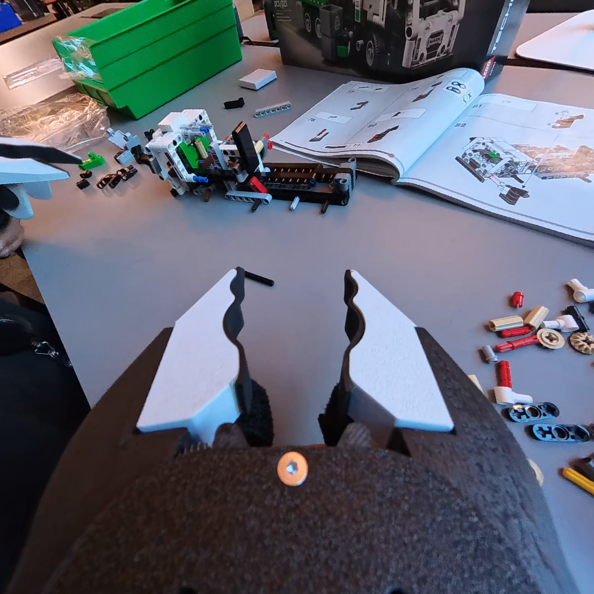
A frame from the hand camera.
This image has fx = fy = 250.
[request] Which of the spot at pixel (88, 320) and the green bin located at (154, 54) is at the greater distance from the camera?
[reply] the green bin located at (154, 54)
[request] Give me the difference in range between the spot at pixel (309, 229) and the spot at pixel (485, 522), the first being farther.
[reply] ~19 centimetres
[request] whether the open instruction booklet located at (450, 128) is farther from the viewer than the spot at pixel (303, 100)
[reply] nope
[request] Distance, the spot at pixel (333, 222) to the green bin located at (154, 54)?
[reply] ~47 centimetres
